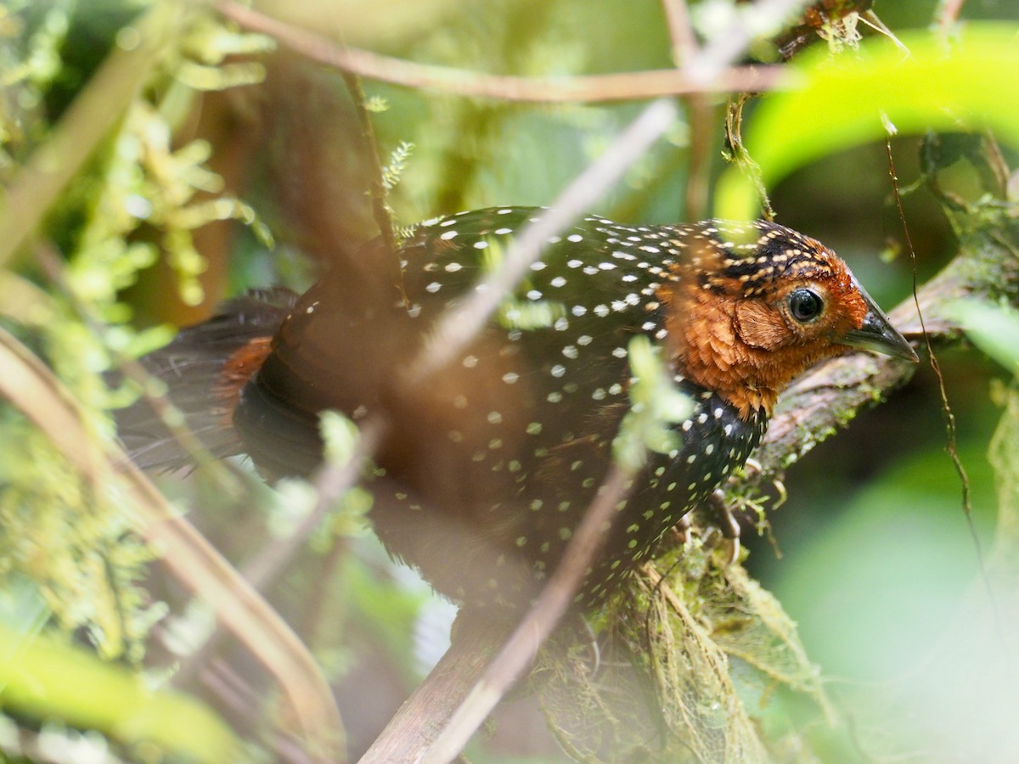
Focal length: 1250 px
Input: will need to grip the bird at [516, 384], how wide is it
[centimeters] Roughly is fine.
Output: 9cm.
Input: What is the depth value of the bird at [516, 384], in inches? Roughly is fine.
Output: 11in.
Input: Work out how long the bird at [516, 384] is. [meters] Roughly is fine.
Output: 0.18m.
